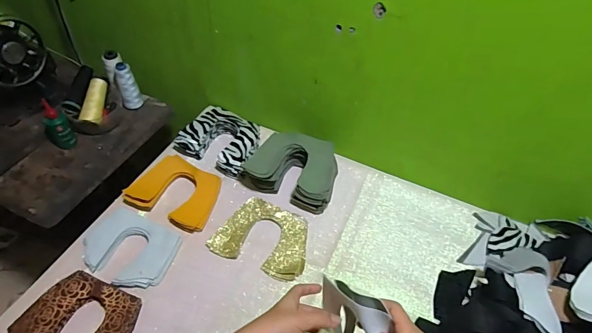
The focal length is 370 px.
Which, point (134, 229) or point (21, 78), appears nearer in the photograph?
point (134, 229)

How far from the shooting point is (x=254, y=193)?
0.77 meters

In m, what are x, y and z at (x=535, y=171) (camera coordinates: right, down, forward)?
(0.435, 0.010, 0.677)

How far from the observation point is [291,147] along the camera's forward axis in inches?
29.64

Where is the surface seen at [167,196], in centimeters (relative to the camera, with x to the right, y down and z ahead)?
(-26.0, 6.0, 74.3)

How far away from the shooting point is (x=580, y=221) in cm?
65.7

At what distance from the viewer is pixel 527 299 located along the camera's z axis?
1.931 feet

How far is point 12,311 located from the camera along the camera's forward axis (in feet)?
1.86

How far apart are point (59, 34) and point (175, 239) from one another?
79.2cm

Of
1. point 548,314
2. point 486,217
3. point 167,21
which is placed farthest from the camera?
point 167,21

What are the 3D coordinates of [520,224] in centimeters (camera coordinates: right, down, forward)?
(44.0, 11.5, 72.9)

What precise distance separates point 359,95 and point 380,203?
0.736ft

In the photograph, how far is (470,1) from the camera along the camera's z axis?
52.4 centimetres

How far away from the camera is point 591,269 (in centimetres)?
59.4

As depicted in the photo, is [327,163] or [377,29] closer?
[377,29]

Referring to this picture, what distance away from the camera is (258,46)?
2.454 ft

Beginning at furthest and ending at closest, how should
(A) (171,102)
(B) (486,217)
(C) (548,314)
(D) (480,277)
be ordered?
(A) (171,102)
(B) (486,217)
(D) (480,277)
(C) (548,314)

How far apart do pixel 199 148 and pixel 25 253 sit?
1126 mm

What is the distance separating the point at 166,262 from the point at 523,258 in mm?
627

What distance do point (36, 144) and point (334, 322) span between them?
2.488 feet

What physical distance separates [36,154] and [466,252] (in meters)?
0.91

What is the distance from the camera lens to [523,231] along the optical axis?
71.8 cm

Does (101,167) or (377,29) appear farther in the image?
(101,167)
